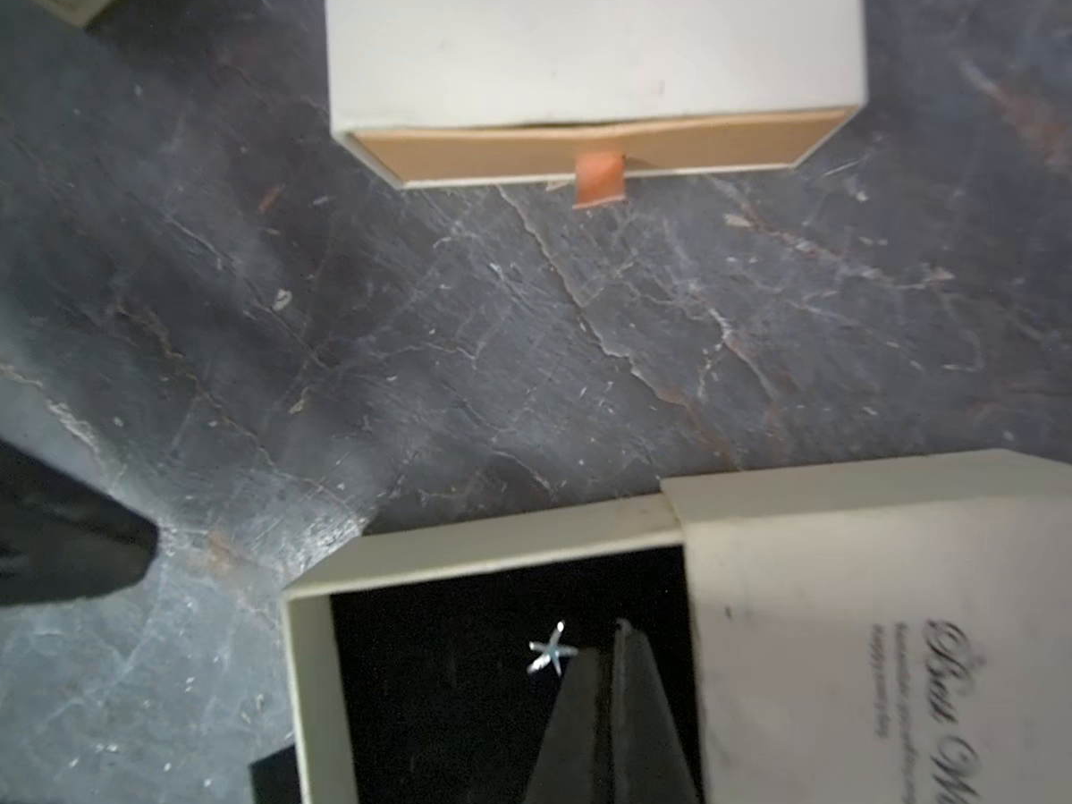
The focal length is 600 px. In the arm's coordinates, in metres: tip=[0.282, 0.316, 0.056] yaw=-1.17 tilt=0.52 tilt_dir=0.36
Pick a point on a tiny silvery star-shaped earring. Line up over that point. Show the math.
Tiny silvery star-shaped earring: pixel (546, 650)
Spot straight below the gripper: (602, 641)
Offset right in the image ≈ -0.011 m
Offset up in the image ≈ -0.003 m
Image right, in the arm's axes = (cos(yaw), sin(yaw)) = (cos(-1.17), sin(-1.17)) = (0.390, -0.921)
Image up, in the arm's axes = (-sin(yaw), cos(yaw)) = (0.921, 0.390)
Move = offset right × image right + offset up × image up = -0.011 × (0.390, -0.921) + (-0.003) × (0.921, 0.390) = (-0.007, 0.009) m
Target = tip + move = (0.282, 0.316) + (-0.007, 0.009) = (0.275, 0.325) m
Length of the move = √((-0.007)² + 0.009²) = 0.011 m
Already lined up (within 0.02 m)? 0.011 < 0.02, so yes
